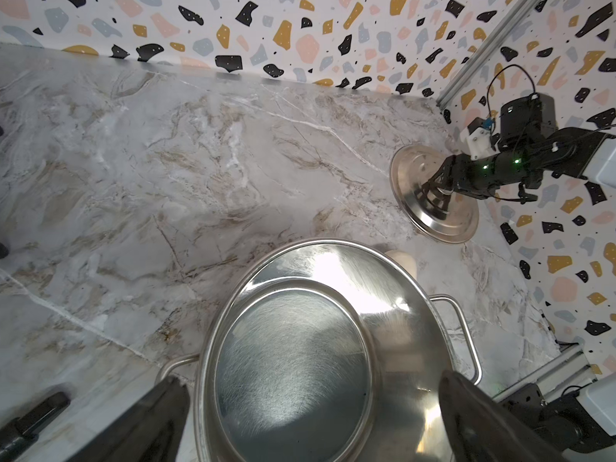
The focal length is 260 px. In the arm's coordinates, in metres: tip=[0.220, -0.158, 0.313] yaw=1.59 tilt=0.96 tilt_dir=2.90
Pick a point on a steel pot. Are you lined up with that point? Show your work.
Steel pot: pixel (324, 358)
Spot straight below the gripper: (235, 375)
Offset right in the image ≈ 0.127 m
Offset up in the image ≈ 0.022 m
Image right, in the arm's axes = (cos(yaw), sin(yaw)) = (cos(1.59), sin(1.59)) = (-0.019, 1.000)
Image up, in the arm's axes = (-sin(yaw), cos(yaw)) = (-1.000, -0.019)
Move = offset right × image right + offset up × image up = 0.127 × (-0.019, 1.000) + 0.022 × (-1.000, -0.019) = (-0.024, 0.127) m
New position = tip + move = (0.220, -0.158) + (-0.024, 0.127) = (0.196, -0.031) m
Distance to move = √((-0.024)² + 0.127²) = 0.129 m
Lined up (within 0.02 m)? 0.129 ≥ 0.02, so no
